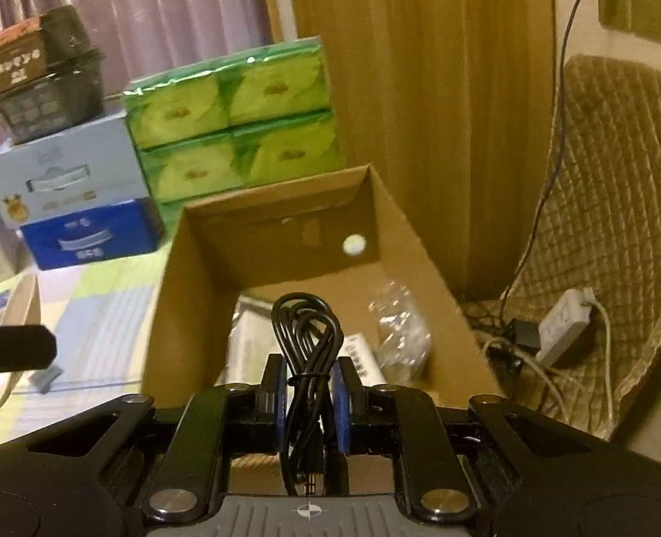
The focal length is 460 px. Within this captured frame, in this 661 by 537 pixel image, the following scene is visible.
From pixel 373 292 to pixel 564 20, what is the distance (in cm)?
67.3

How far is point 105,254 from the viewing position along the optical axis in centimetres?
67.5

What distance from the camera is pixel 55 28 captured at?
0.493m

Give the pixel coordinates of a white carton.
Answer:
(363,353)

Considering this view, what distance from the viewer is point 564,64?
771 mm

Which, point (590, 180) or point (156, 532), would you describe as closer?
point (156, 532)

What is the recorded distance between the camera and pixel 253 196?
499mm

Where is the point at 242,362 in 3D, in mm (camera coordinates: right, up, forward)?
(-66, -72, 343)

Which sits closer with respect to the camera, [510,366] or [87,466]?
[87,466]

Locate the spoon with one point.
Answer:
[13,317]

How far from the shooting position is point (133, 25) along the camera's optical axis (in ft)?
4.424

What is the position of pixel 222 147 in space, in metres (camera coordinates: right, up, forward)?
(-0.141, 0.159, 0.582)

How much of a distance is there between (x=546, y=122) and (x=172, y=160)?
75.0 centimetres

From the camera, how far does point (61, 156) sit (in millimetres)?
575

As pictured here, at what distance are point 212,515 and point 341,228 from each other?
19.36 inches

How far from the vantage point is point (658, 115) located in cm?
51.0

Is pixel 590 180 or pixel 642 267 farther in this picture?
pixel 590 180

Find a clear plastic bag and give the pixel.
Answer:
(399, 323)

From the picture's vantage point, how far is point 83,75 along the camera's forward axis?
0.540m

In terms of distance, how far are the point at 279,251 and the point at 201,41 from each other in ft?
3.983

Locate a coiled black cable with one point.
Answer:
(306, 340)
